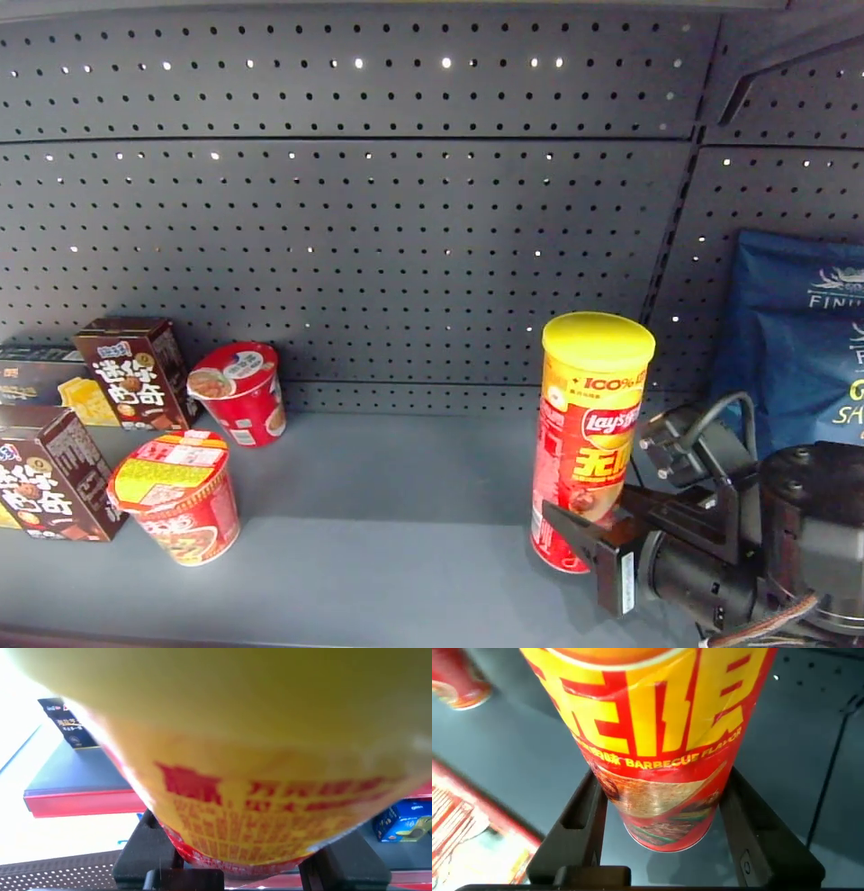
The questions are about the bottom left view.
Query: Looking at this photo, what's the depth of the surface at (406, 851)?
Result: 0.60 m.
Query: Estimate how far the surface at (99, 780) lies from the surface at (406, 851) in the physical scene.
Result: 0.76 m.
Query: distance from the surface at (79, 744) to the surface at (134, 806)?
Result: 0.17 m.
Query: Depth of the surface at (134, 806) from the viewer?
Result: 0.37 m.
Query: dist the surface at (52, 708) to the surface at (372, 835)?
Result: 0.82 m.
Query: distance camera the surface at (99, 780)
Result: 0.37 m.
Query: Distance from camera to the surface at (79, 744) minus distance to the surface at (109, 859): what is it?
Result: 0.08 m.
